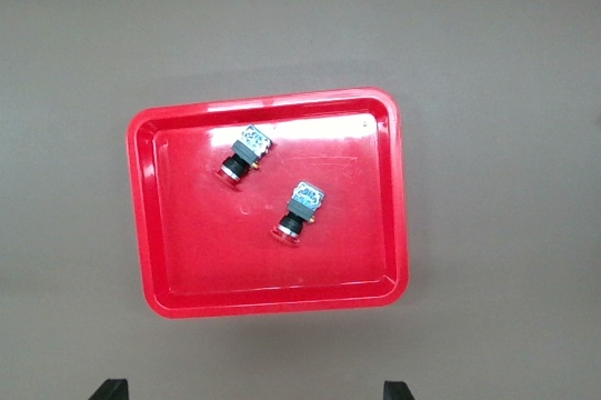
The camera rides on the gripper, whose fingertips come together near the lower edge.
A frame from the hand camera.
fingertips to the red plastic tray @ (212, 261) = 41.2 centimetres.
